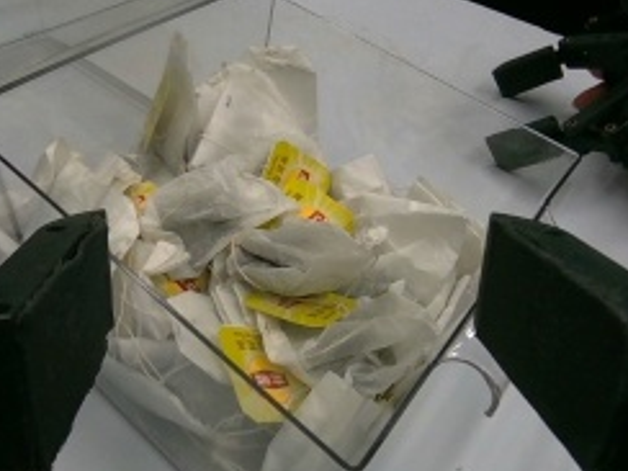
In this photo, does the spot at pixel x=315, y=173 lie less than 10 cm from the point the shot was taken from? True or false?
false

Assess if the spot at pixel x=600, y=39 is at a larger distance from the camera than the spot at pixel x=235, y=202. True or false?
true

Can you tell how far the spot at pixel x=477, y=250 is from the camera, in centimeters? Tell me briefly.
From where the picture was taken, the spot at pixel x=477, y=250 is about 21.3 cm away.

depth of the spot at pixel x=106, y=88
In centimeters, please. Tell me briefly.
The camera sees the spot at pixel x=106, y=88 at a depth of 23.9 cm.

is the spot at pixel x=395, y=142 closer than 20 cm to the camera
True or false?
false

